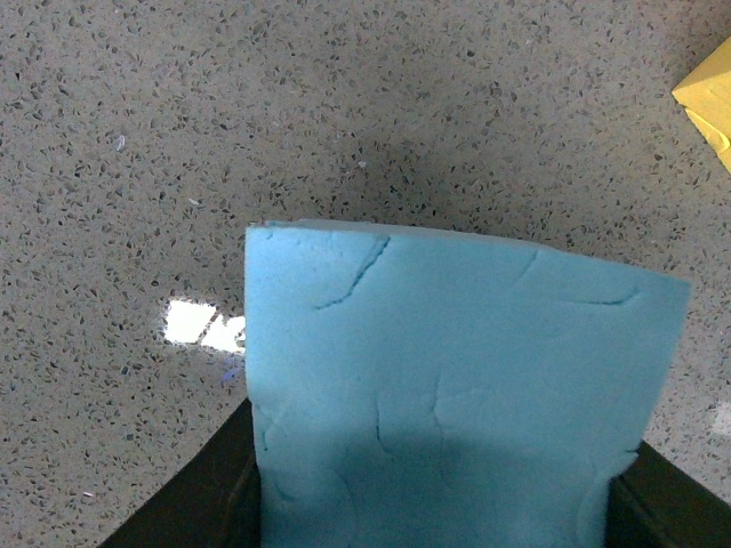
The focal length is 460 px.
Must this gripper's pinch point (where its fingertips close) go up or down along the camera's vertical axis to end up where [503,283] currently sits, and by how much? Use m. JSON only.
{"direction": "up", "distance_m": 0.021}

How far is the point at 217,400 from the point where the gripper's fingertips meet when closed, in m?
0.111

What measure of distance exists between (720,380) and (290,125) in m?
0.218

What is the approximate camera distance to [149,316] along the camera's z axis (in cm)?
17.7

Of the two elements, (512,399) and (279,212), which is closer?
(512,399)

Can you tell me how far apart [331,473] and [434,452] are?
0.015 m

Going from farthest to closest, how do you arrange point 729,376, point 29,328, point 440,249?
point 729,376 → point 29,328 → point 440,249

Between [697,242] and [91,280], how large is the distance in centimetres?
25.4

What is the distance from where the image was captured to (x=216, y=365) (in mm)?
183

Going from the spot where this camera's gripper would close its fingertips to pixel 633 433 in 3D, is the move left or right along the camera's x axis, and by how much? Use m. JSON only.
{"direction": "right", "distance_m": 0.030}

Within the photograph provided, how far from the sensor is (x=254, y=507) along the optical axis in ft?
0.208

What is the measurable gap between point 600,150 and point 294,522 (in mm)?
187

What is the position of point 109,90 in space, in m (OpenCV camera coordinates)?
(-0.094, -0.070, 0.166)

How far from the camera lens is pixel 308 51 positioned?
17.4 cm

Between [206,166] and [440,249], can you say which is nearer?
[440,249]

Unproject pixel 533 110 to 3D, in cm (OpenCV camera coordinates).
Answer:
(6.9, -7.0, 18.5)

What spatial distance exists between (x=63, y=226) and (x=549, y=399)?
17.8 centimetres

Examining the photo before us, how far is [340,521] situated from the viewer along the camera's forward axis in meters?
0.066

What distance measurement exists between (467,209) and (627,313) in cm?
12.8

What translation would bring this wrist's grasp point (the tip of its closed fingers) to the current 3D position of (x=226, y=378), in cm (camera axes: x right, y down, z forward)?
(-6.5, 1.8, 8.2)

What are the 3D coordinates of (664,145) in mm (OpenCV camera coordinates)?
(128, -58, 193)

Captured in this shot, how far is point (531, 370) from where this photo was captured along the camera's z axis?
63 millimetres

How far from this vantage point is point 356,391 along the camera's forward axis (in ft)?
0.207

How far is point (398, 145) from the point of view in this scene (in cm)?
18.1

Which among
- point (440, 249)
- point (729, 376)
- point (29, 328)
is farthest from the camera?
point (729, 376)

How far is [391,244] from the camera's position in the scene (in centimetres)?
6.0

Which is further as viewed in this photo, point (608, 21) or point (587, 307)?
point (608, 21)
